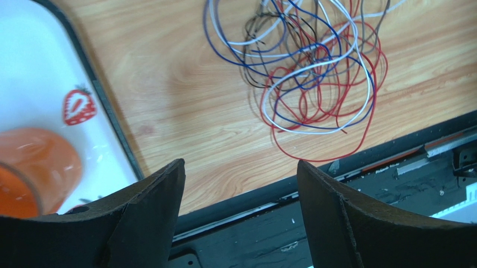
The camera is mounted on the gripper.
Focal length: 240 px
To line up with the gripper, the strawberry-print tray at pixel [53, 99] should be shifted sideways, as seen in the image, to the right.
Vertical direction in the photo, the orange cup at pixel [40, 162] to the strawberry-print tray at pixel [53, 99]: up.
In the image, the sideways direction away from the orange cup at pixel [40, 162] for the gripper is right.
